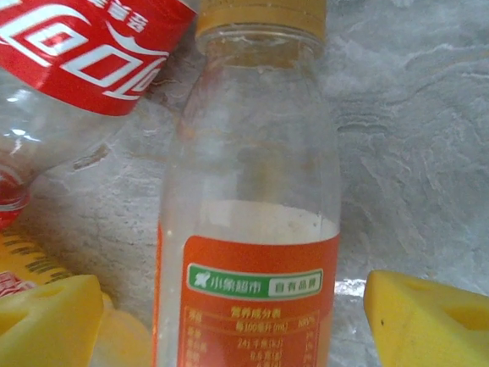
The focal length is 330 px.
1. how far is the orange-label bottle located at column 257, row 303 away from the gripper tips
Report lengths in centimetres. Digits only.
1.3
